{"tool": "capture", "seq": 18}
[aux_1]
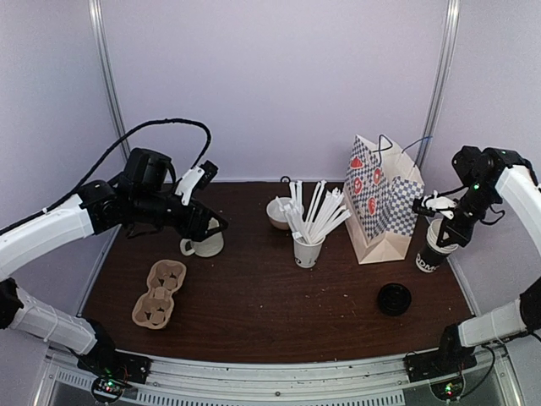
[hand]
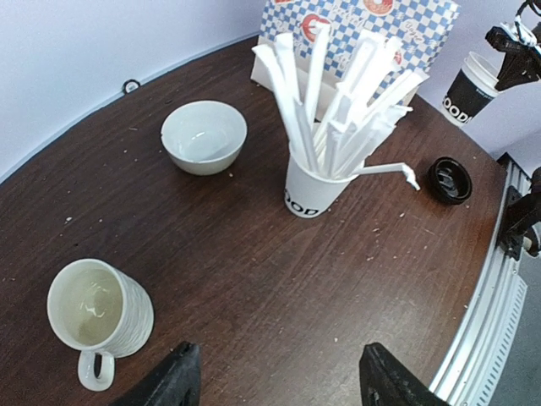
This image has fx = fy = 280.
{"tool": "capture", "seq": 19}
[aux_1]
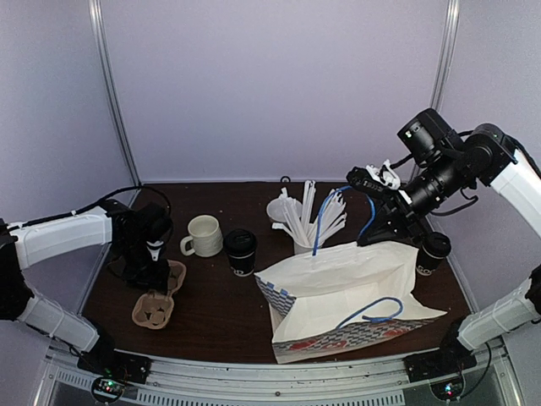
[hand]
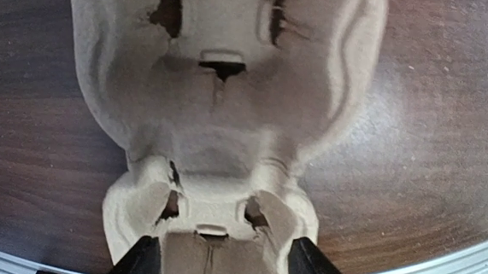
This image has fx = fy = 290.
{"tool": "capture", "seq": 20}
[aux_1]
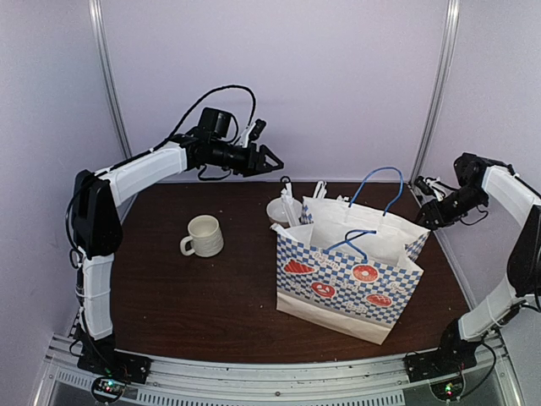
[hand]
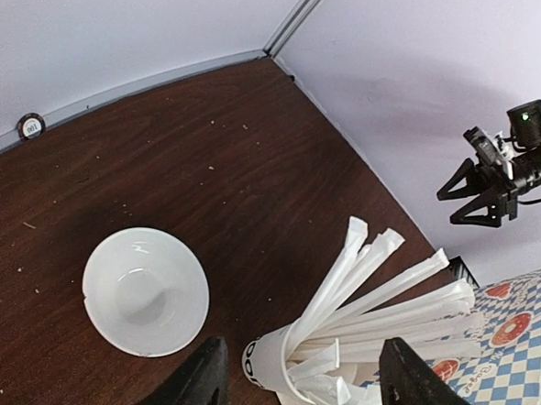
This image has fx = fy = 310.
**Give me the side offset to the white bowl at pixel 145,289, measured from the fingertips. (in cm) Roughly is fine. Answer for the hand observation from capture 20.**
left: 16 cm

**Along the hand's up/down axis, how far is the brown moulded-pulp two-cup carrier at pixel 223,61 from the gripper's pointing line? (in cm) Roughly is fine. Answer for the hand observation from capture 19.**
up: 5 cm

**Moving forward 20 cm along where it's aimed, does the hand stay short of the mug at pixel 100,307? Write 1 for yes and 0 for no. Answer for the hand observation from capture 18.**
0

